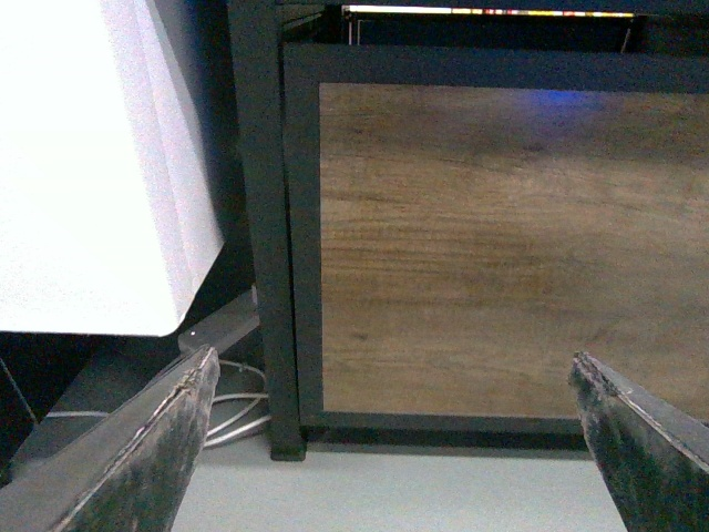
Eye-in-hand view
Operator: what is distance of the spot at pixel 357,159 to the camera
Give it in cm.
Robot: 37.2 cm
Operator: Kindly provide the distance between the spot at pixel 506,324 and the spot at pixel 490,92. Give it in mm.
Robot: 240 mm
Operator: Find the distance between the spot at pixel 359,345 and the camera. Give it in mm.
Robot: 494 mm
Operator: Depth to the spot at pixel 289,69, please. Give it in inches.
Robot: 13.3 in
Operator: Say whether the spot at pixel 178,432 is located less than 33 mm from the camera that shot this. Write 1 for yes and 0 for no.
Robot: 0
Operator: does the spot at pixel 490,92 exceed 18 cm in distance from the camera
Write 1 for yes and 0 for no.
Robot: 1
